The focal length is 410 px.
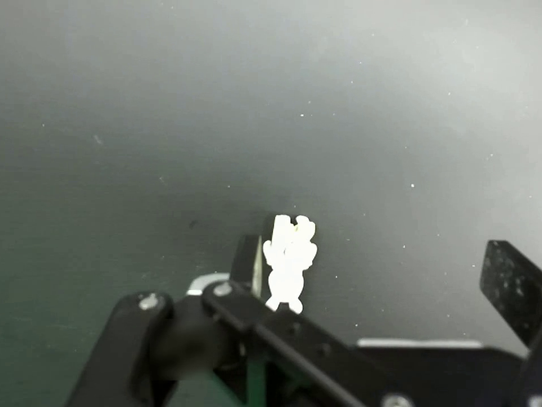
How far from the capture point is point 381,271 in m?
0.400

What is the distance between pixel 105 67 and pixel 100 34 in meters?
0.028

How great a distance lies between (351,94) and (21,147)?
0.316m

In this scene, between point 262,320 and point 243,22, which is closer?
point 262,320

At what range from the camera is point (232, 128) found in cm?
38.6

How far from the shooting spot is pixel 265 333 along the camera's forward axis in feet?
0.297

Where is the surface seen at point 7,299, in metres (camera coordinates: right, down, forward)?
(-0.274, 0.100, 0.449)

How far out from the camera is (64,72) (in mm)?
393

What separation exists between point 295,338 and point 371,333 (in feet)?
1.168

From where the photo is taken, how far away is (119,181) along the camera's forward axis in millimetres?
409

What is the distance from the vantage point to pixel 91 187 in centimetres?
41.3

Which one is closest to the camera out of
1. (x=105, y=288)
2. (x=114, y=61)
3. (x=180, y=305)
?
(x=180, y=305)

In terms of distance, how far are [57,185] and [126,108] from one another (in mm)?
104

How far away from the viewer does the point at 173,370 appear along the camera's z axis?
11.5cm

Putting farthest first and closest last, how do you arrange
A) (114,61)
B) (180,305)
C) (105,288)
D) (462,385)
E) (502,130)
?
(105,288), (114,61), (502,130), (180,305), (462,385)

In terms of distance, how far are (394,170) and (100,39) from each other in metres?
0.292

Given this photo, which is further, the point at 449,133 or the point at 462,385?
the point at 449,133

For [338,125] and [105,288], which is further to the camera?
[105,288]

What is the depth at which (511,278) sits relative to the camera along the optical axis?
136mm

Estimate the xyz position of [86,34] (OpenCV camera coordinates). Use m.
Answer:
(-0.165, -0.151, 0.383)

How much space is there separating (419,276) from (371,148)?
0.134 metres

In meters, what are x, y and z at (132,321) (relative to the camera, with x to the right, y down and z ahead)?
(-0.033, 0.029, 0.102)

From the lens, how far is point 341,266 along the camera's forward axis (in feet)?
1.325
